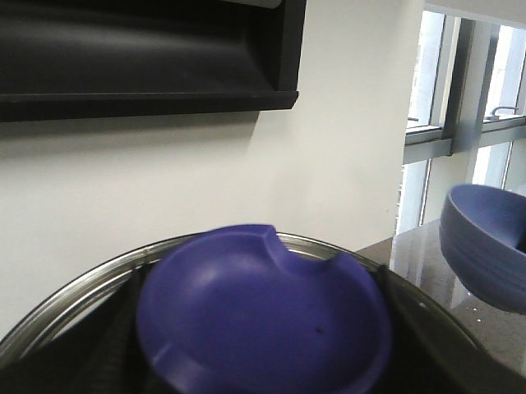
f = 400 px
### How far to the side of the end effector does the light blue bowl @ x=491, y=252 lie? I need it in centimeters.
Right 18 cm.

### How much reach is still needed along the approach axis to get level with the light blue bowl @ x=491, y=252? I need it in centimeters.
~18 cm.

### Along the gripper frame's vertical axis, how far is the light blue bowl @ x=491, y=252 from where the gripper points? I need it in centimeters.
Down 9 cm.

